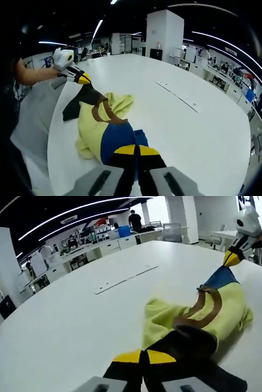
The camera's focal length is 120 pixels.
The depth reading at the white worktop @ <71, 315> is 14.8 in.
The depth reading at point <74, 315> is 14.5 in.
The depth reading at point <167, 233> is 98.8 in.
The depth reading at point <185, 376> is 2.2 in.
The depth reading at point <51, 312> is 17.2 in.
